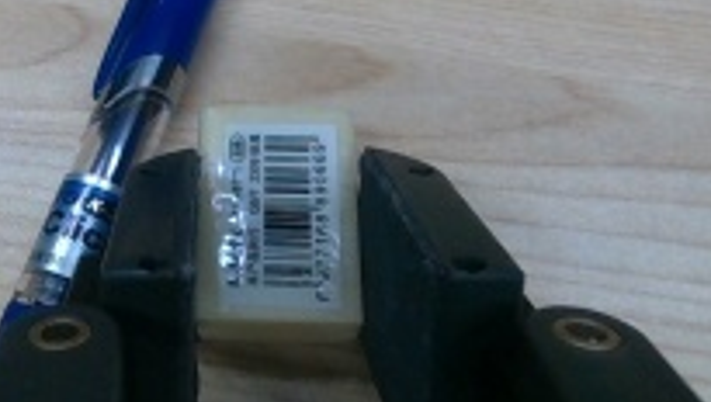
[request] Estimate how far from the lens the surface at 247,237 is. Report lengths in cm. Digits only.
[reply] 8.9
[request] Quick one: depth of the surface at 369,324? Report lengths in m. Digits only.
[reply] 0.099
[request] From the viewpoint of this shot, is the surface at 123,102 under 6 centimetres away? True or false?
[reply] False
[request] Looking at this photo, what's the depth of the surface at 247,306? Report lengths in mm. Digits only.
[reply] 98
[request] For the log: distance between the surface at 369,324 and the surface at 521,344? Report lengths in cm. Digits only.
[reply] 2.8
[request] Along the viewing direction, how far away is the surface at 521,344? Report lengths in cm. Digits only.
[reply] 7.4
